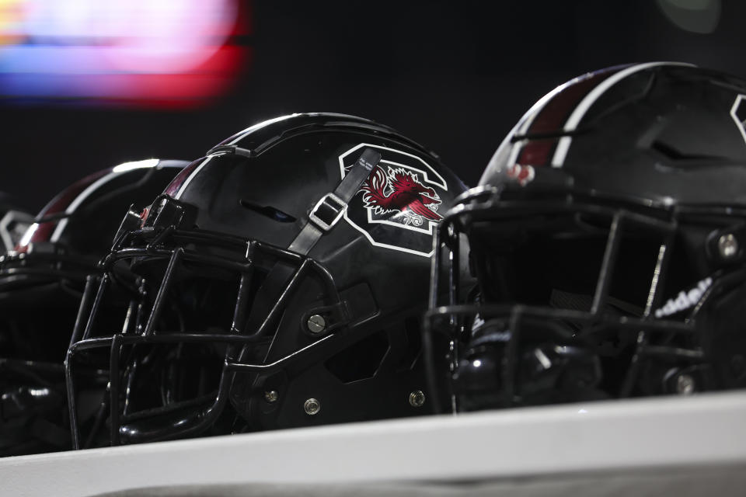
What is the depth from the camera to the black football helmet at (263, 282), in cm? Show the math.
Edges: (86, 282), (428, 280)
Real size across the view ≈ 25.5 cm
Size in pixels = √((428 - 86)² + (282 - 280)²) = 342 px
Focal length ≈ 3950 px
Distance from the camera = focal length · real size / size in pixels = 3950 · 25.5 / 342 = 294.5 cm
